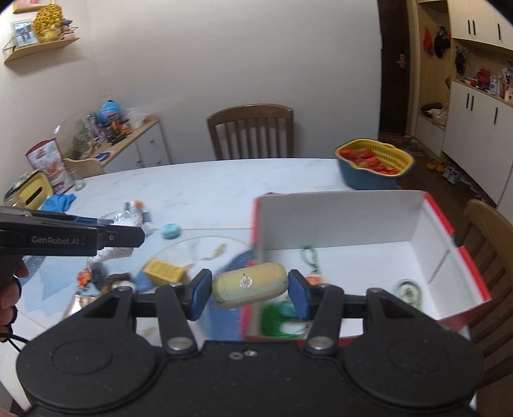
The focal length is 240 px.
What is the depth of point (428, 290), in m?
0.287
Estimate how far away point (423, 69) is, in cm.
185.9
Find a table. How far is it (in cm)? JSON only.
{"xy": [224, 186], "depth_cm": 59.0}
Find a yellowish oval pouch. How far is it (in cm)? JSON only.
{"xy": [249, 287], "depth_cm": 13.5}
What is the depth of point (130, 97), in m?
1.170
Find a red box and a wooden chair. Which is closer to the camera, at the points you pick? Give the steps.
Red box: pixel (352, 224), depth: about 35.9 cm
Wooden chair: pixel (252, 131), depth: about 125.6 cm
Compare the depths: 35.9 < 125.6
Answer: red box
